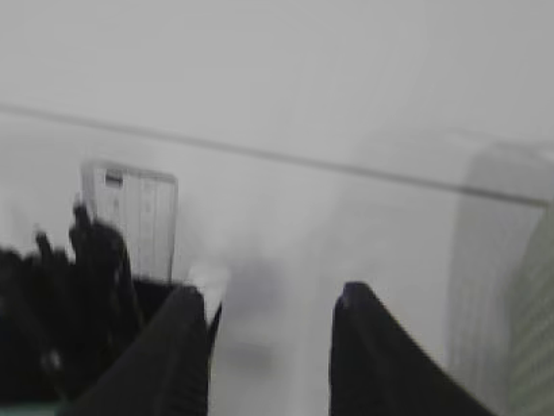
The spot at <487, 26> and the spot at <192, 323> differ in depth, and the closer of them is the spot at <192, 323>.
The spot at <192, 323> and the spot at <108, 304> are 5.7 inches apart.
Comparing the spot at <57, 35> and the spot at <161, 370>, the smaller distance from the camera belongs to the spot at <161, 370>.
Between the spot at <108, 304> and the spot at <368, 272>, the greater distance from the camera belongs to the spot at <368, 272>.
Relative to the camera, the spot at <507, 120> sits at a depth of 16.8 inches.
